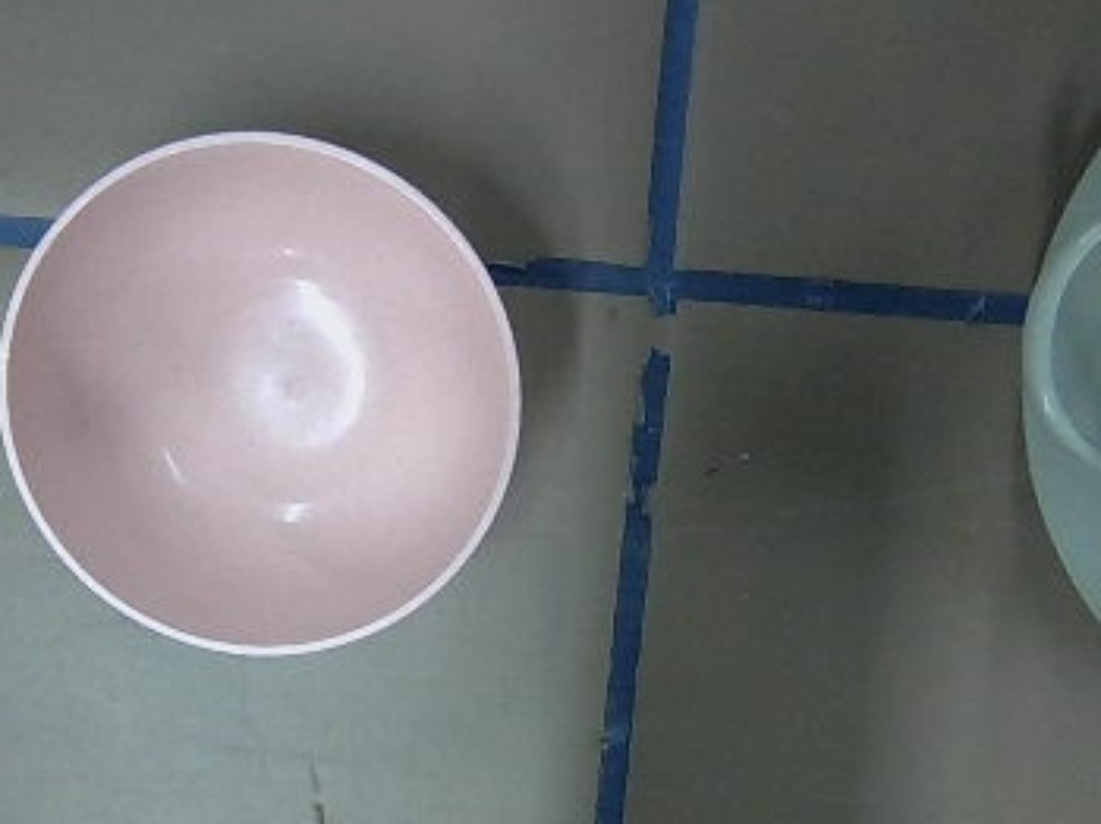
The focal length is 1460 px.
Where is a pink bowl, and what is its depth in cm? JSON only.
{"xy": [262, 360], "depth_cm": 47.3}
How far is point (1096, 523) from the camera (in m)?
0.412
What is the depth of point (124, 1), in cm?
45.7
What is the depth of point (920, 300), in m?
0.477
